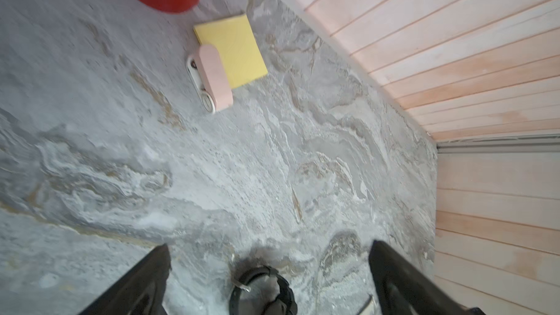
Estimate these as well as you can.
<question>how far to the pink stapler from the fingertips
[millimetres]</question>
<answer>Around 180 mm</answer>
